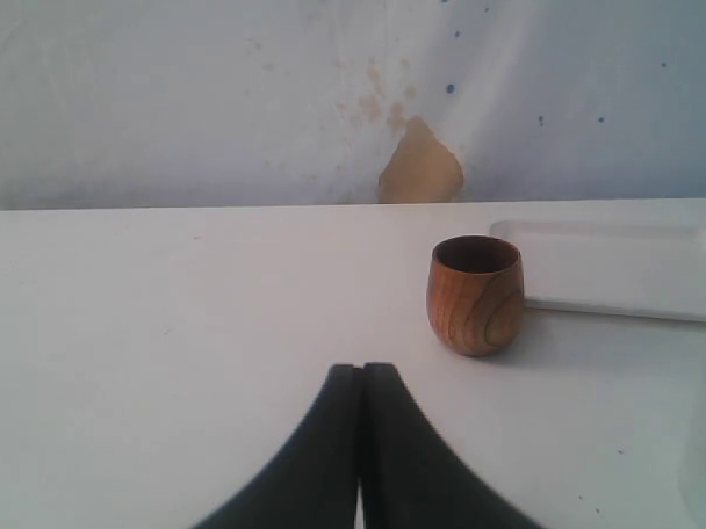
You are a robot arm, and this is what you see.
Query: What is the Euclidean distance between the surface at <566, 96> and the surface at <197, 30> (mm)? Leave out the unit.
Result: 411
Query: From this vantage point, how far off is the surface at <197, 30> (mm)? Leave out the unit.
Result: 609
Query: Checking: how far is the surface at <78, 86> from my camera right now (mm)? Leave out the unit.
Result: 655
